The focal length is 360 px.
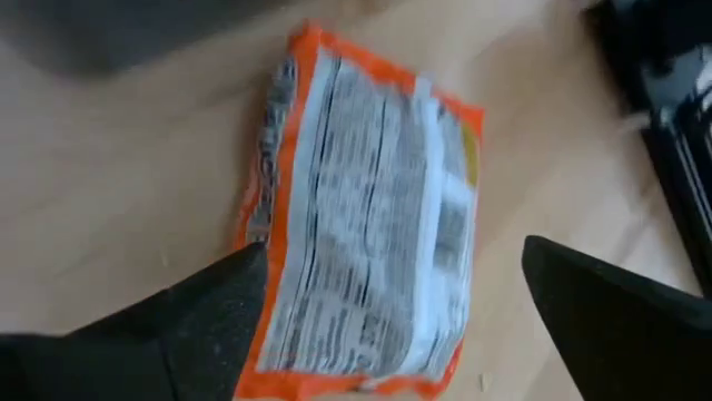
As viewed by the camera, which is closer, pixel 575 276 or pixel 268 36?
pixel 575 276

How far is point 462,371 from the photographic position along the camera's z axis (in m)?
0.205

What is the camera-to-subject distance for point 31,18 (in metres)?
0.125

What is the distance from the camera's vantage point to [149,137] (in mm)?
139

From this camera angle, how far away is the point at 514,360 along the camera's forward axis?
22.5 centimetres

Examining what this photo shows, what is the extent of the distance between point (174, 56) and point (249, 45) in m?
0.032

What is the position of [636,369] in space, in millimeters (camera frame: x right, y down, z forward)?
(52, 31, 66)

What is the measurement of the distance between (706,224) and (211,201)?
0.435 meters

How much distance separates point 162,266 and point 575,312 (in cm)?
13.6

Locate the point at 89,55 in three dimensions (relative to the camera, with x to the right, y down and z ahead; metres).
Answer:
(-0.098, -0.054, 0.131)

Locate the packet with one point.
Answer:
[392, 262]

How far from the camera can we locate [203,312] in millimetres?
68

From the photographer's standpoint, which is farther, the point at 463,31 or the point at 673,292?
the point at 463,31

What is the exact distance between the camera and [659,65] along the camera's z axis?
0.950 ft

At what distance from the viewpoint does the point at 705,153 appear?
333mm

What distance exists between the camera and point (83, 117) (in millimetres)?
129

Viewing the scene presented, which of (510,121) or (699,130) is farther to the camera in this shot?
(699,130)

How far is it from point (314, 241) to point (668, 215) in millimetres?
373
